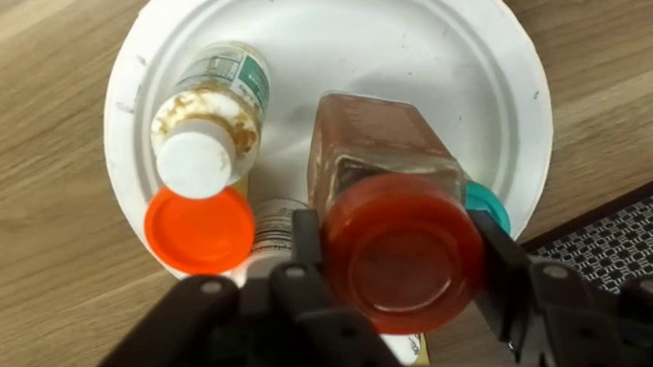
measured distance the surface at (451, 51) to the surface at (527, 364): 18 cm
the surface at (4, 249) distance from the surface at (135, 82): 15 cm
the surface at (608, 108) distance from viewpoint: 28 cm
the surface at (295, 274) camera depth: 12 cm
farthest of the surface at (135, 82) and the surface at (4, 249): the surface at (4, 249)
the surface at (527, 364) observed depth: 12 cm
